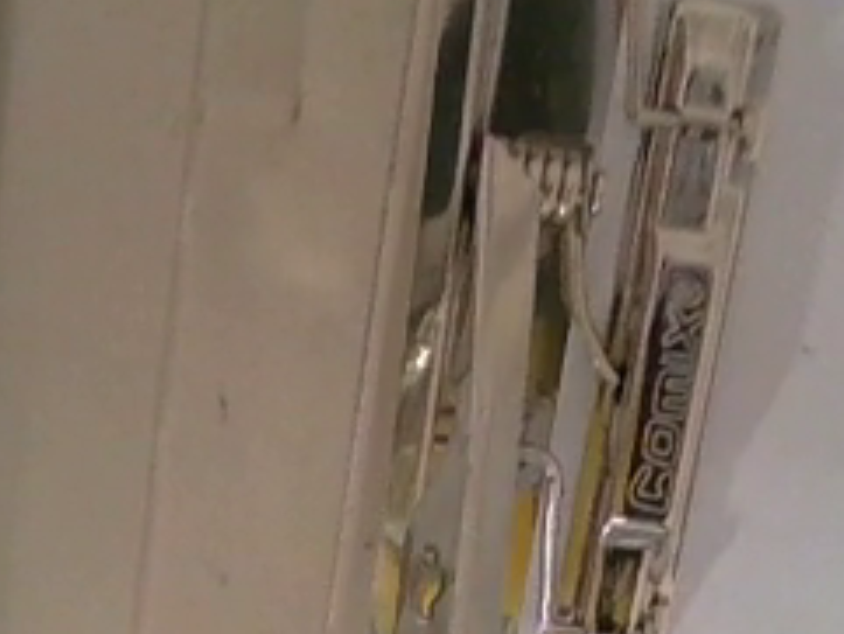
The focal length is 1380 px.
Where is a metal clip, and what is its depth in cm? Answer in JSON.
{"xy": [523, 64], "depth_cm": 12.5}
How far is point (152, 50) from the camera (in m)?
0.128
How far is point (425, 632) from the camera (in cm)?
13.5
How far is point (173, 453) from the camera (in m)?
0.136
